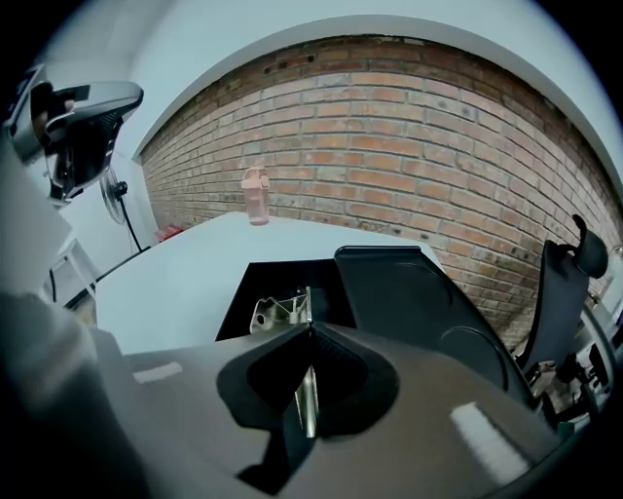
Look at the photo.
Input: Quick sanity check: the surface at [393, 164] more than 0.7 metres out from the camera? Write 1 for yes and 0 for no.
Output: 0
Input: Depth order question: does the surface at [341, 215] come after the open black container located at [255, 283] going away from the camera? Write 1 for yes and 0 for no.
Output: 1
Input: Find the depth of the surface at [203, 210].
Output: about 92.5 centimetres
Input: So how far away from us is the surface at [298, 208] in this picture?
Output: about 63.6 centimetres
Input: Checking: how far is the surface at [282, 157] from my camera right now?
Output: about 55.3 centimetres
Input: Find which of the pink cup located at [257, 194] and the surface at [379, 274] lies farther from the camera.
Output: the pink cup located at [257, 194]
